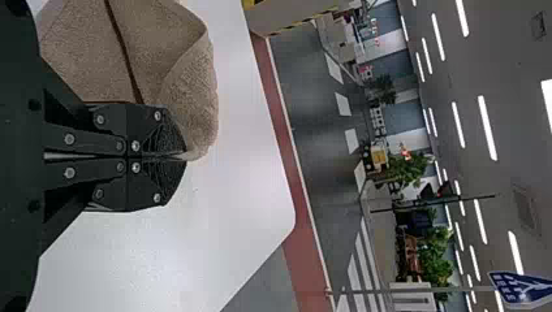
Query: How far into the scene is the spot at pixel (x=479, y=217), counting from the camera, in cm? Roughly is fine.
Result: 742 centimetres.
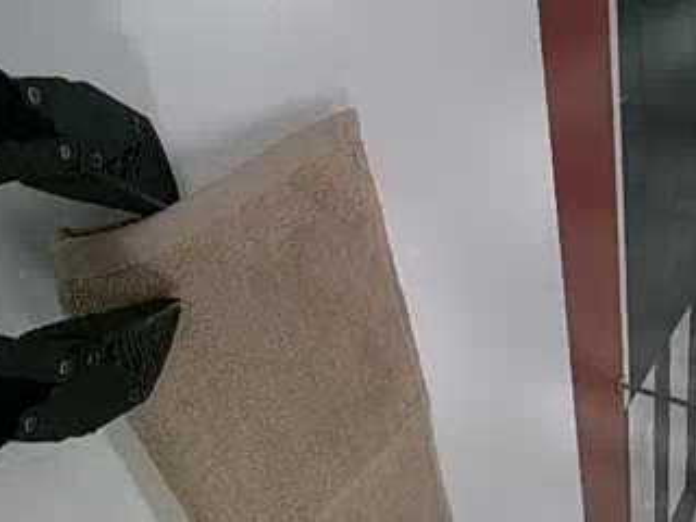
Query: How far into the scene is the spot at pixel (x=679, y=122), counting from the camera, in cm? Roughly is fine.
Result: 340 centimetres.
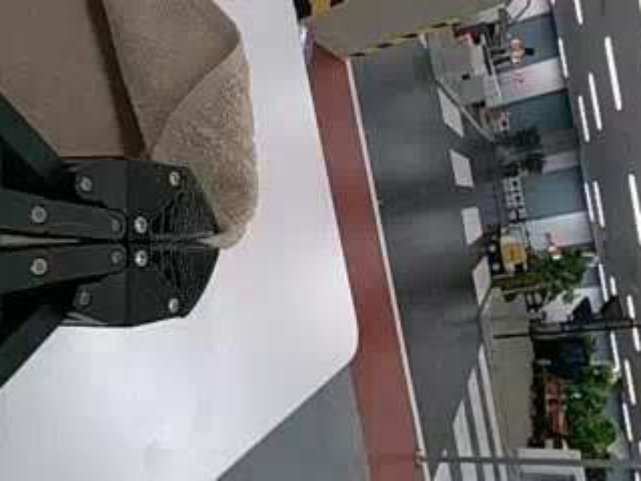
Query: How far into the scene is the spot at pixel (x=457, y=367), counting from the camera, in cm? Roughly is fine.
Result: 452 centimetres.
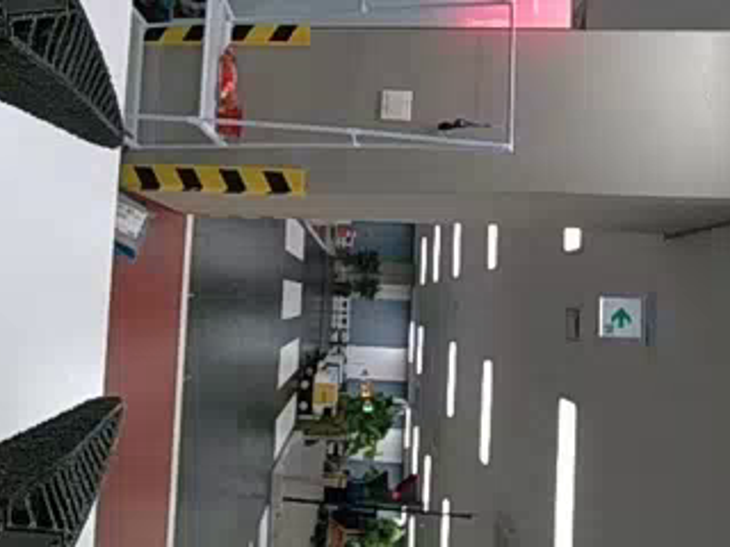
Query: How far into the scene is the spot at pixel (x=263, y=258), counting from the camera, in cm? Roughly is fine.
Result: 521 centimetres.
